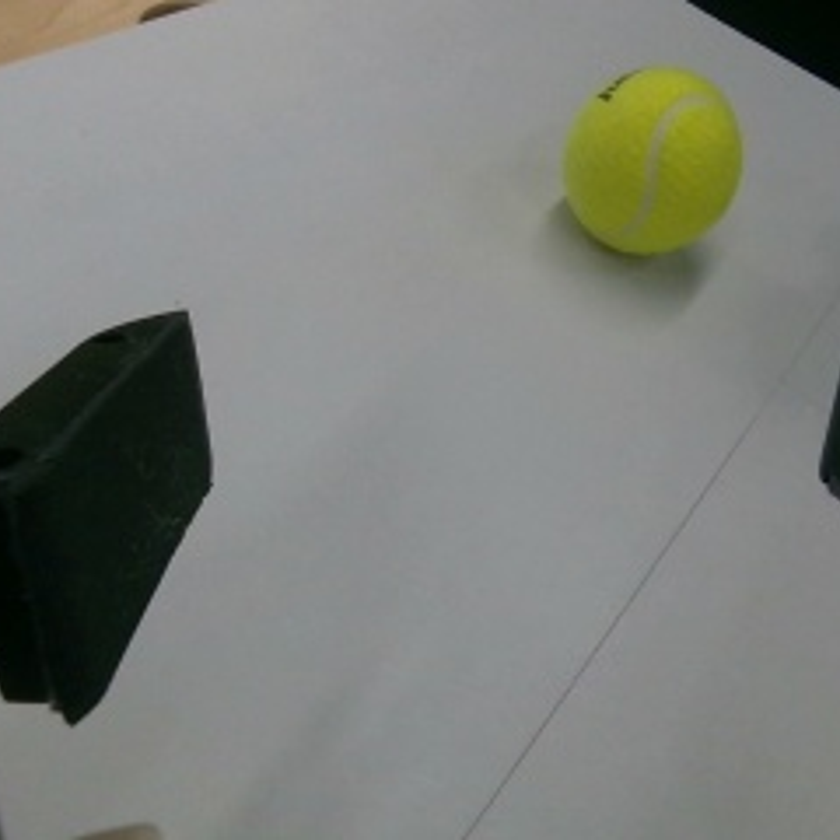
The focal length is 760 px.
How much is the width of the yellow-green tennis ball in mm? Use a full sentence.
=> The breadth of the yellow-green tennis ball is about 62 mm.
